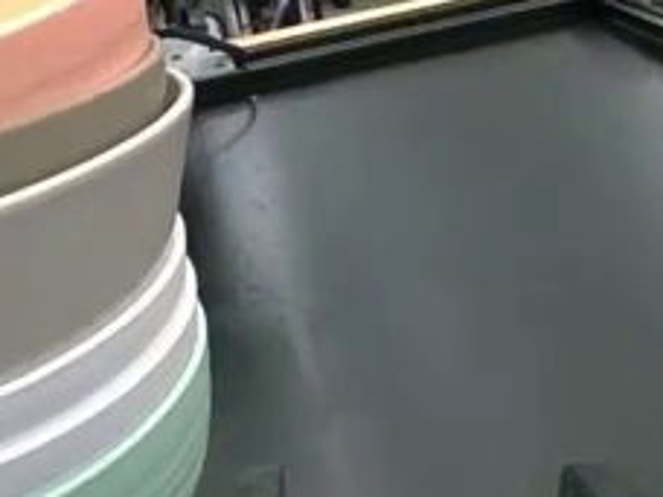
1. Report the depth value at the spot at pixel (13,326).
~7.2 in
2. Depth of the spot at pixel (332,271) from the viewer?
~17.7 in
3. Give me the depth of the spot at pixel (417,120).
~24.5 in
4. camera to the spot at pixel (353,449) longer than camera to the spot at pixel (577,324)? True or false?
false
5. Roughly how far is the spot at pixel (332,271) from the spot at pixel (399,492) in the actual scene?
~6.4 in
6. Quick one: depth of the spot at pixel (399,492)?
~11.9 in
